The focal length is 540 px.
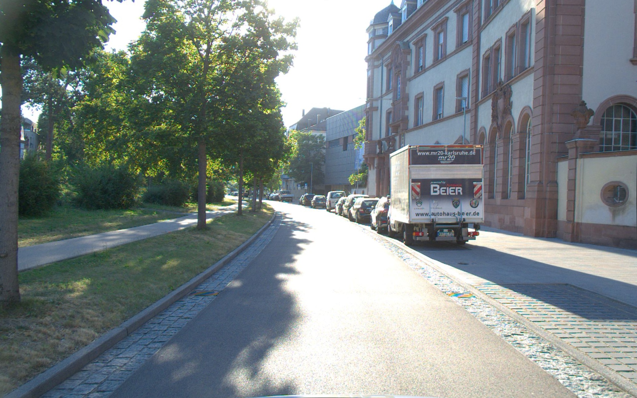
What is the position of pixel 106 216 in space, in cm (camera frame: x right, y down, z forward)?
(-938, 86, 2316)

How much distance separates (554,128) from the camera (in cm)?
2084

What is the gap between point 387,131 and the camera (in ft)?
167

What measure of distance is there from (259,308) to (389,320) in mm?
1865

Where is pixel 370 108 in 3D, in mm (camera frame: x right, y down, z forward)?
(4762, -8386, 54369)

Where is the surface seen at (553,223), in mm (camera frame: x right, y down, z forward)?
(8899, 1027, 20719)

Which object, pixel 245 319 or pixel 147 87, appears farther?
pixel 147 87

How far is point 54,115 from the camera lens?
217ft

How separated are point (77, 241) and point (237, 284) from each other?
6388 millimetres

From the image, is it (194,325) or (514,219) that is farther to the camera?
(514,219)

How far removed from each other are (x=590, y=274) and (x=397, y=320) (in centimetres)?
604

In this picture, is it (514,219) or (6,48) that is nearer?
(6,48)

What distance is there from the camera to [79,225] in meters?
18.5

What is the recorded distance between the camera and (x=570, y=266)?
1237 cm

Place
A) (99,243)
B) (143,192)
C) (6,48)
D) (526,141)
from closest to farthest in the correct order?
(6,48) < (99,243) < (526,141) < (143,192)

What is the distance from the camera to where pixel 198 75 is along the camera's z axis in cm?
1652

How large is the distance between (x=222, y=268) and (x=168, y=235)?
5487mm

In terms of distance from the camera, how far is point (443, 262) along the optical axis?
1314cm

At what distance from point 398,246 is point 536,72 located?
10.0 m

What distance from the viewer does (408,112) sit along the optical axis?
4479 cm

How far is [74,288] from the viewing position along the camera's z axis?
762cm

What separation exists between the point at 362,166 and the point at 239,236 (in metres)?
52.8

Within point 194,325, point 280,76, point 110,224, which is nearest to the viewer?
point 194,325
